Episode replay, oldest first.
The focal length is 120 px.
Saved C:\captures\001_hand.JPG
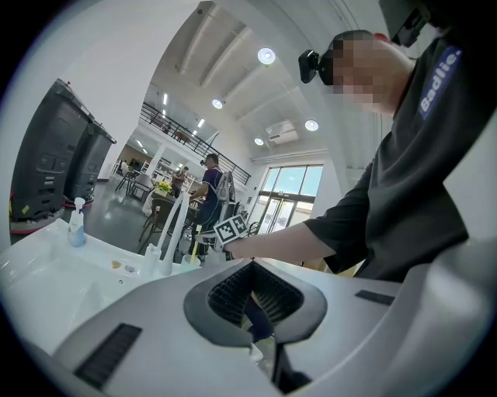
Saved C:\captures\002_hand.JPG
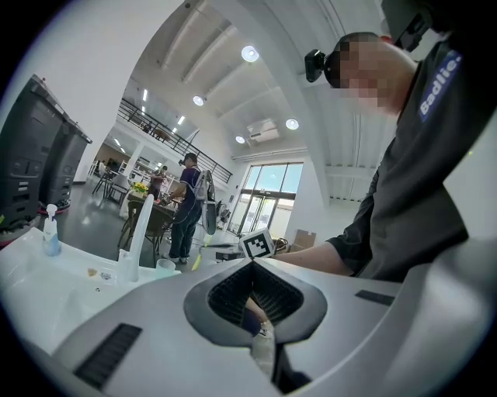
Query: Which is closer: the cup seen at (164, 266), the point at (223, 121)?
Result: The cup seen at (164, 266).
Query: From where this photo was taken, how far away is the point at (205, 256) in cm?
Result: About 28 cm.
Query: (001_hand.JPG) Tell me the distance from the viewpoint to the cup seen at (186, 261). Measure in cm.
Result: About 42 cm.
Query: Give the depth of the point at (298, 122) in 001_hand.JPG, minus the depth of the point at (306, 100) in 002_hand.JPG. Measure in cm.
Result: 325 cm.
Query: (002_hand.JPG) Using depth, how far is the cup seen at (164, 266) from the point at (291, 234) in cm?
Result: About 427 cm.
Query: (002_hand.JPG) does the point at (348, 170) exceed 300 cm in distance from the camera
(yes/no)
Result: No.
